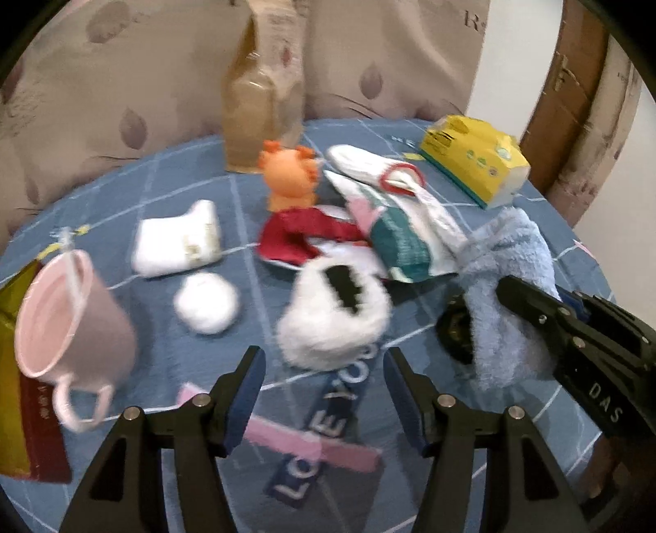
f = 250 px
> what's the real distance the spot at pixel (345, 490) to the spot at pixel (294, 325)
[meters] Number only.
0.112
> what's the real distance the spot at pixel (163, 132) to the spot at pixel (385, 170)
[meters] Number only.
0.388
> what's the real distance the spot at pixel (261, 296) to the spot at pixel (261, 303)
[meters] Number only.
0.006
